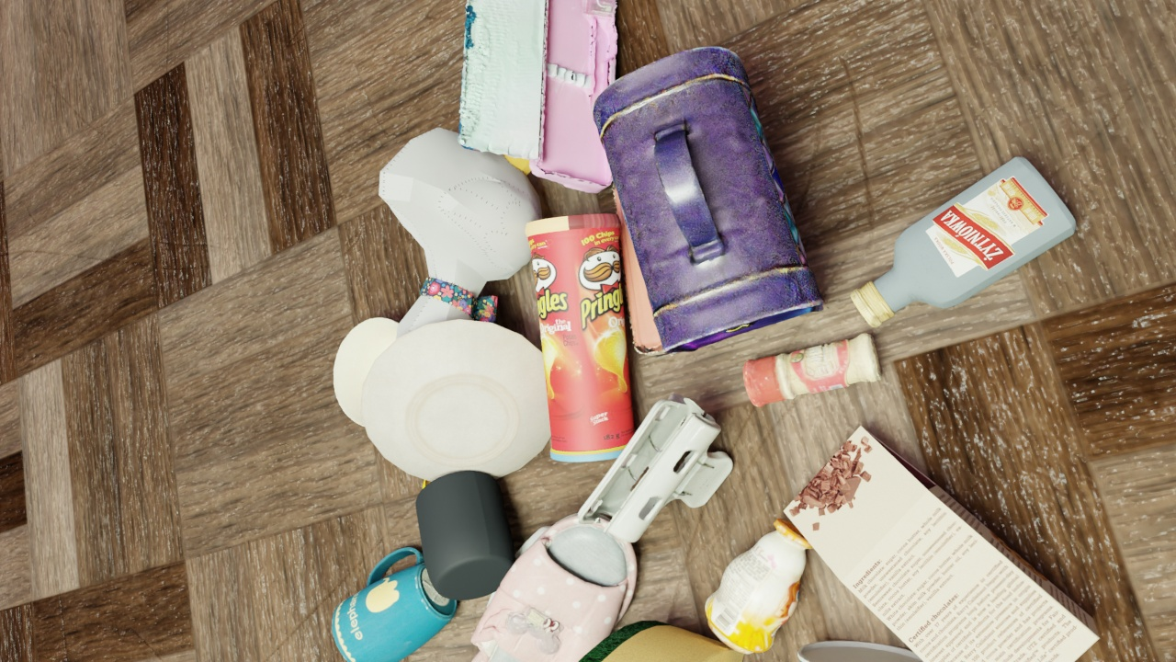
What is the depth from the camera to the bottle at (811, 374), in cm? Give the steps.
Opposite edges: (743, 384), (877, 354)
Physical size parallel to the image plane ≈ 11.4 cm
Size in the image = √((877 - 743)² + (384 - 354)²) = 137 px
Focal length ≈ 840 px
Distance from the camera = focal length · physical size / size in the image = 840 · 11.4 / 137 = 69.9 cm
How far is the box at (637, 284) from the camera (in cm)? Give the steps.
Opposite edges: (613, 187), (662, 354)
Physical size parallel to the image plane ≈ 16.3 cm
Size in the image = √((662 - 613)² + (354 - 187)²) = 174 px
Distance from the camera = focal length · physical size / size in the image = 840 · 16.3 / 174 = 78.7 cm
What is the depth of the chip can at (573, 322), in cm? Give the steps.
Opposite edges: (571, 216), (594, 461)
Physical size parallel to the image plane ≈ 22.4 cm
Size in the image = √((594 - 571)² + (461 - 216)²) = 246 px
Distance from the camera = focal length · physical size / size in the image = 840 · 22.4 / 246 = 76.5 cm
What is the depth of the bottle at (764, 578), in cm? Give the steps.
Opposite edges: (797, 531), (723, 643)
Physical size parallel to the image plane ≈ 11.0 cm
Size in the image = √((797 - 723)² + (643 - 531)²) = 134 px
Distance from the camera = focal length · physical size / size in the image = 840 · 11.0 / 134 = 69.0 cm
